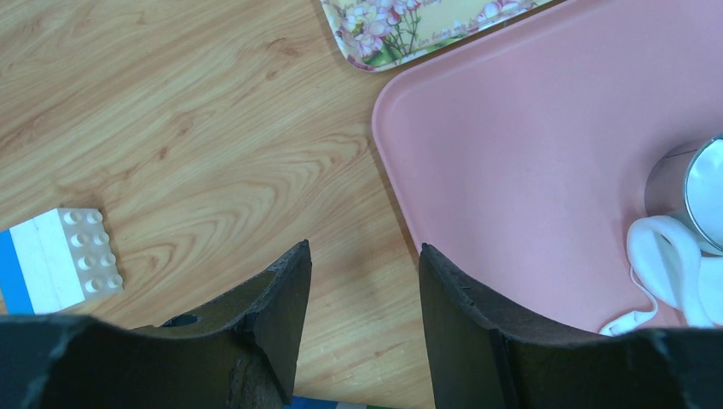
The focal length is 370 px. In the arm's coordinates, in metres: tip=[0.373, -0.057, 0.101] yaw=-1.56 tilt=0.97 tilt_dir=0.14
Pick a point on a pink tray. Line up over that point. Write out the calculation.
Pink tray: at (528, 125)
Going straight down, the gripper lands at: (390, 244)
Offset right in the picture ≈ 0.085 m
Offset up in the picture ≈ 0.073 m
Picture right, in the arm's axes = (cos(yaw), sin(yaw)) = (cos(-1.56), sin(-1.56)) = (0.011, -1.000)
Picture up, in the arm's axes = (-sin(yaw), cos(yaw)) = (1.000, 0.011)
Move = offset right × picture right + offset up × picture up = 0.085 × (0.011, -1.000) + 0.073 × (1.000, 0.011) = (0.074, -0.084) m
Target = tip + move = (0.373, -0.057) + (0.074, -0.084) = (0.447, -0.141) m
Distance to move = √(0.074² + (-0.084)²) = 0.112 m
Lined up before moving (within 0.02 m)? 0.112 ≥ 0.02, so no
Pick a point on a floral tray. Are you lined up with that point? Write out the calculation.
Floral tray: at (390, 31)
Going straight down, the gripper lands at: (390, 244)
Offset right in the picture ≈ 0.000 m
Offset up in the picture ≈ 0.137 m
Picture right, in the arm's axes = (cos(yaw), sin(yaw)) = (cos(-1.56), sin(-1.56)) = (0.011, -1.000)
Picture up, in the arm's axes = (-sin(yaw), cos(yaw)) = (1.000, 0.011)
Move = offset right × picture right + offset up × picture up = 0.000 × (0.011, -1.000) + 0.137 × (1.000, 0.011) = (0.137, 0.002) m
Target = tip + move = (0.373, -0.057) + (0.137, 0.002) = (0.510, -0.055) m
Distance to move = √(0.137² + 0.002²) = 0.137 m
Lined up (within 0.02 m)? 0.137 ≥ 0.02, so no
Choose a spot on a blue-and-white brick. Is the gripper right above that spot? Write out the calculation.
Blue-and-white brick: at (59, 270)
Going straight down, the gripper lands at: (390, 244)
Offset right in the picture ≈ -0.210 m
Offset up in the picture ≈ -0.020 m
Picture right, in the arm's axes = (cos(yaw), sin(yaw)) = (cos(-1.56), sin(-1.56)) = (0.011, -1.000)
Picture up, in the arm's axes = (-sin(yaw), cos(yaw)) = (1.000, 0.011)
Move = offset right × picture right + offset up × picture up = -0.210 × (0.011, -1.000) + (-0.020) × (1.000, 0.011) = (-0.022, 0.210) m
Target = tip + move = (0.373, -0.057) + (-0.022, 0.210) = (0.351, 0.153) m
Distance to move = √((-0.022)² + 0.210²) = 0.211 m
Lined up (within 0.02 m)? 0.211 ≥ 0.02, so no
